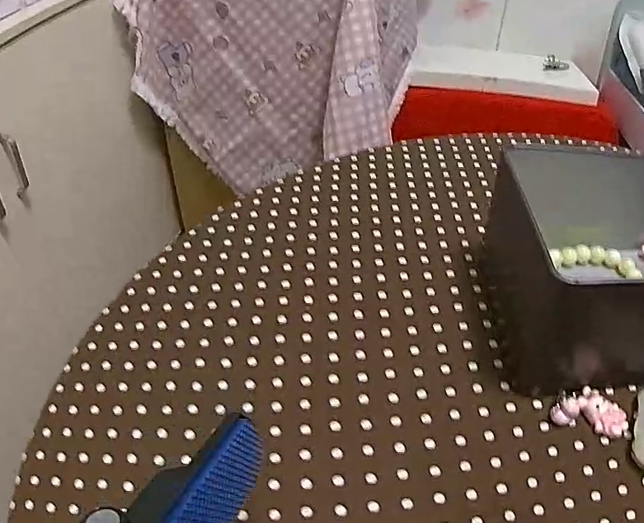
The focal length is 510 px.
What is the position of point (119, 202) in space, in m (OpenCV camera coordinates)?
(-0.422, -0.119, 0.984)

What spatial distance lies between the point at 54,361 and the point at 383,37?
99.7 centimetres

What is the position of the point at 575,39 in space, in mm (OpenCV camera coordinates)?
(798, -755, 1423)

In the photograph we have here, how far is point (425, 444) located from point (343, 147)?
794 mm

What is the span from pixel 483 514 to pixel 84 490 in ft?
0.503

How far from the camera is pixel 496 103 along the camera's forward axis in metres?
1.288

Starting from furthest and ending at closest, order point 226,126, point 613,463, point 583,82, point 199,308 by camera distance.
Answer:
point 583,82, point 226,126, point 199,308, point 613,463

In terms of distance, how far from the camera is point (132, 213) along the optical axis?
3.443ft

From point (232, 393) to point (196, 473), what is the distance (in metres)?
0.117

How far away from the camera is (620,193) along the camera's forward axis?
229 mm

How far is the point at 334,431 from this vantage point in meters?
0.190

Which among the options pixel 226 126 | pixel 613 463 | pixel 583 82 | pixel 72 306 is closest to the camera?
pixel 613 463

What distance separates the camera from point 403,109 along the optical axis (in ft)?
4.435

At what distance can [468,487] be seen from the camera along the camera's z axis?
0.166m

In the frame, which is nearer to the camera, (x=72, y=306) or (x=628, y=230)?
(x=628, y=230)

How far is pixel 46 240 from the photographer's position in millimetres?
753

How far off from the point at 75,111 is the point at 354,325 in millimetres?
774

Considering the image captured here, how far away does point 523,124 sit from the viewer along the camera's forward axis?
1.314 metres

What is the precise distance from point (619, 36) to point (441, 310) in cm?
157.0

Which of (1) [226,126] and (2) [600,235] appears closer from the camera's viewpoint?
(2) [600,235]

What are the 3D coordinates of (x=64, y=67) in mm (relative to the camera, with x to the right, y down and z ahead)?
(-449, -311, 730)

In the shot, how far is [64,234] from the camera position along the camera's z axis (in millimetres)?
806

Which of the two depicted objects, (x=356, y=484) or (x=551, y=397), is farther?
(x=551, y=397)
